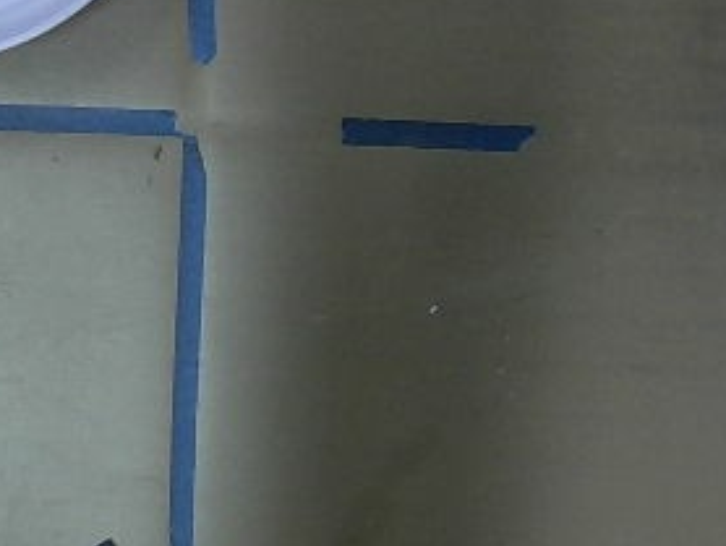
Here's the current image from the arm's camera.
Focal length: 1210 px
1. Give me the depth of pixel (58, 453). [cm] Roughly is fine.
48
2. Give me the depth of pixel (510, 16). [cm] Roughly is fine.
46
3. Give me the depth of pixel (382, 225). [cm] Roughly is fine.
47
4. Give me the depth of pixel (711, 71). [cm] Roughly is fine.
47
5. Give me the depth of pixel (466, 111). [cm] Roughly is fine.
47
6. Give me the depth of pixel (306, 43). [cm] Roughly is fine.
46
